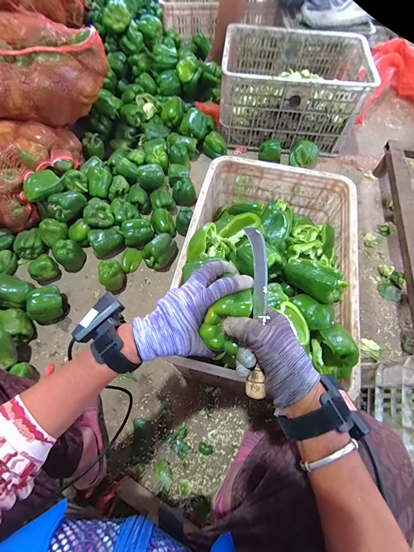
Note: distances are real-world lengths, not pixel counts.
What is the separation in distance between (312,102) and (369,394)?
97.5 cm

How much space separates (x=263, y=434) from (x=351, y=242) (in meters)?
0.474

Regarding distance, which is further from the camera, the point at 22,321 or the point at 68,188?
the point at 68,188

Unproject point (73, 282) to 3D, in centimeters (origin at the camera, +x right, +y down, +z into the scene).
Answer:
(-42.6, 1.9, 84.0)

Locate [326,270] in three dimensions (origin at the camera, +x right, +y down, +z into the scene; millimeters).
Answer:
(218, -10, 482)

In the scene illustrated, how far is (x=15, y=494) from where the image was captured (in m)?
0.274

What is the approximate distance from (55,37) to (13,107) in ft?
0.770

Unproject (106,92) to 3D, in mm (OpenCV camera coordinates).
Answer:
(-421, -771, 1102)

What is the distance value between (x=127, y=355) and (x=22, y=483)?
0.550 ft

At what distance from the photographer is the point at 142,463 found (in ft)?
2.057

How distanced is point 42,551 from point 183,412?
48.6 centimetres

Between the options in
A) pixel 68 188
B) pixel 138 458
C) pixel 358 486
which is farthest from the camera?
pixel 68 188

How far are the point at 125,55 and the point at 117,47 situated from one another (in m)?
0.046

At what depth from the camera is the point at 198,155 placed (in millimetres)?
1104

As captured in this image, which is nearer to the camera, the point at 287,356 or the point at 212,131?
the point at 287,356

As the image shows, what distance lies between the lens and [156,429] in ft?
2.162

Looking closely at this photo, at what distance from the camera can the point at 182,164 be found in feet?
3.383

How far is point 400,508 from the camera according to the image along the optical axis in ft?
0.857

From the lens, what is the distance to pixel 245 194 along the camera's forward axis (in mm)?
766

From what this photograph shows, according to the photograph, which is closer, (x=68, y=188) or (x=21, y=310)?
(x=21, y=310)

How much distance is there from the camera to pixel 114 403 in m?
0.680

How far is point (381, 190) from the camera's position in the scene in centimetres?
104.7

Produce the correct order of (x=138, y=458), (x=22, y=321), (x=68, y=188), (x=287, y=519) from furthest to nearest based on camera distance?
(x=68, y=188)
(x=22, y=321)
(x=138, y=458)
(x=287, y=519)
